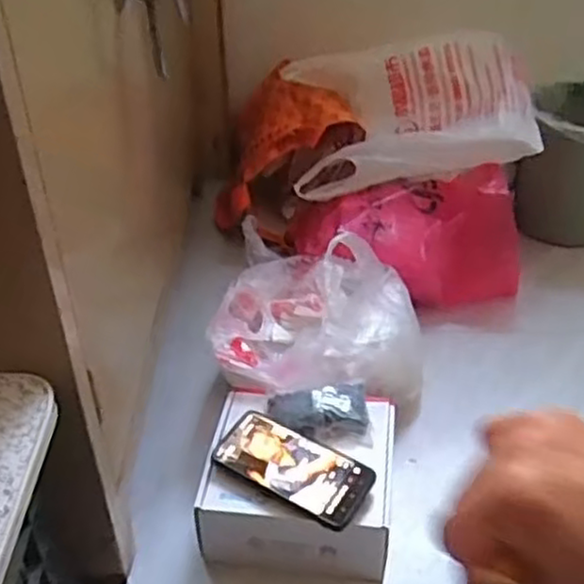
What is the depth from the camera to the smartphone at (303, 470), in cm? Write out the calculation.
Opposite edges: (230, 429), (362, 505)
Physical size across the line of sight ≈ 15.9 cm
Apparent size = √((362 - 230)² + (505 - 429)²) = 152 px
Focal length ≈ 730 px
Distance = focal length × physical size / apparent size = 730 × 15.9 / 152 = 76.4 cm
